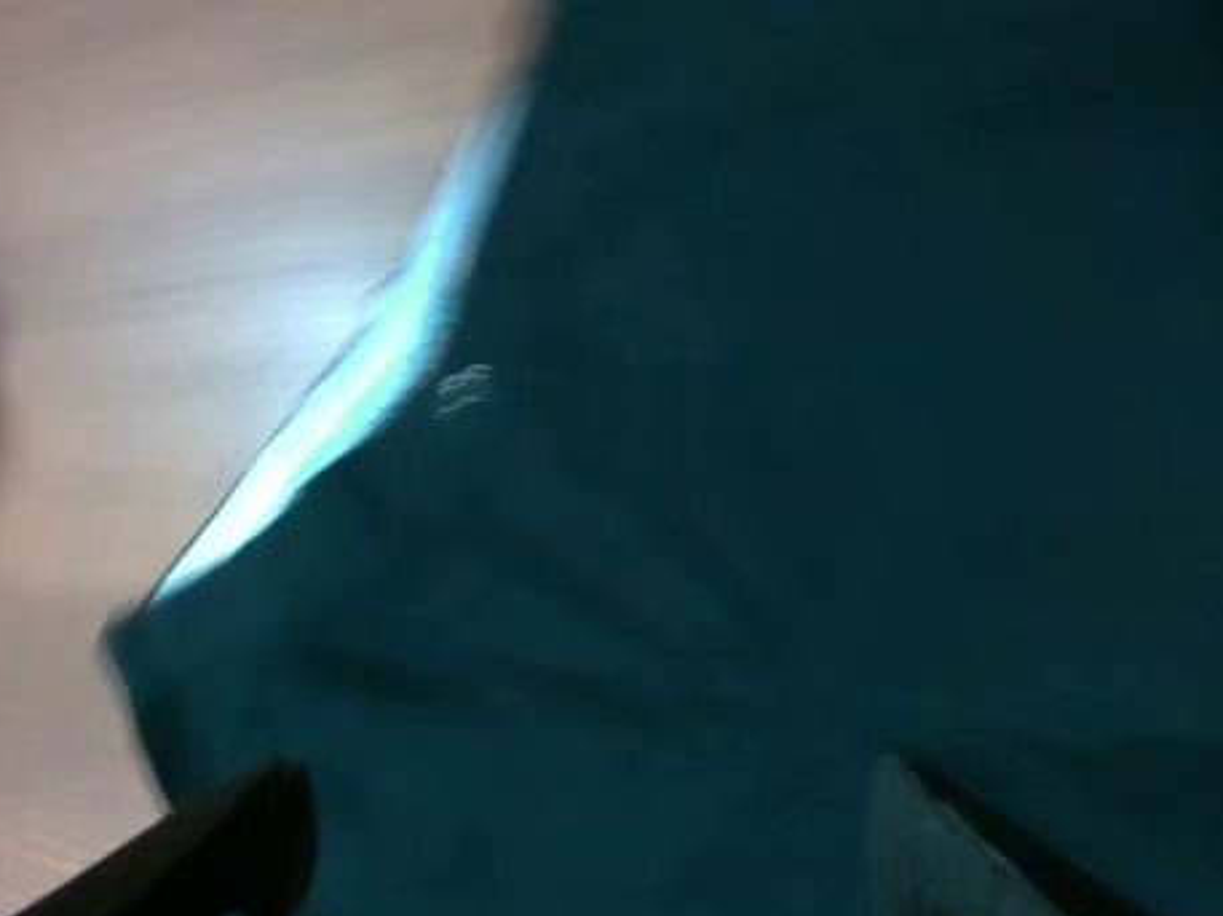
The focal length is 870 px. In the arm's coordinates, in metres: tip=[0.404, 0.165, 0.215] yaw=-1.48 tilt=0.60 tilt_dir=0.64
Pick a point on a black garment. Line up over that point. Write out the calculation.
Black garment: at (940, 467)
Spot straight below the gripper: (804, 623)
Error right in the picture: about 0.045 m
Error up in the picture: about 0.054 m
Picture right, in the arm's axes = (cos(yaw), sin(yaw)) = (cos(-1.48), sin(-1.48)) = (0.091, -0.996)
Picture up, in the arm's axes = (-sin(yaw), cos(yaw)) = (0.996, 0.091)
Move = error right * picture right + error up * picture up = 0.045 * (0.091, -0.996) + 0.054 * (0.996, 0.091) = (0.058, -0.040) m
Target = tip + move = (0.404, 0.165) + (0.058, -0.040) = (0.462, 0.125) m
Length of the move = sqrt(0.058^2 + (-0.040)^2) = 0.070 m
Lined up before the move (within 0.02 m)? 0.070 >= 0.02, so no
